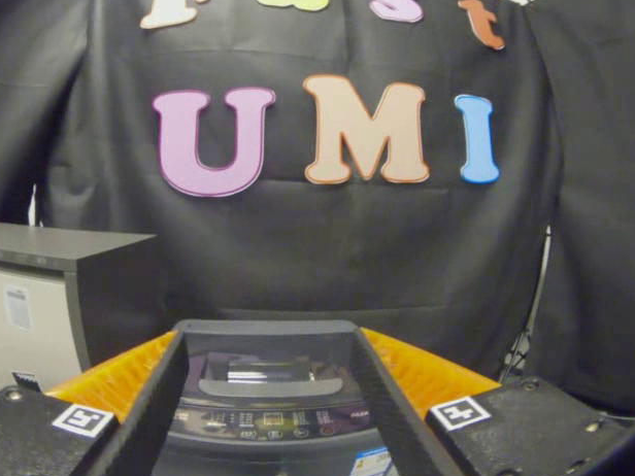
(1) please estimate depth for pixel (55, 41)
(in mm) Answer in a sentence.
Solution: The depth of pixel (55, 41) is 573 millimetres.
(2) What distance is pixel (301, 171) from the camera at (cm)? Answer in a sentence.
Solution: From the lens, pixel (301, 171) is about 76.3 centimetres away.
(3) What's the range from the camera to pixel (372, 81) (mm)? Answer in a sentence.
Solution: Measured from the camera, pixel (372, 81) is 775 millimetres away.
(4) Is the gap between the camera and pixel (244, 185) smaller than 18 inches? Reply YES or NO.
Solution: NO.
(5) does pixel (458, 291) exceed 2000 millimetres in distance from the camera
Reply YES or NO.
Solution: NO.
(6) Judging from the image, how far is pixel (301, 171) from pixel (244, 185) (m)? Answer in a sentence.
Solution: The distance separating pixel (301, 171) and pixel (244, 185) is roughly 0.136 metres.
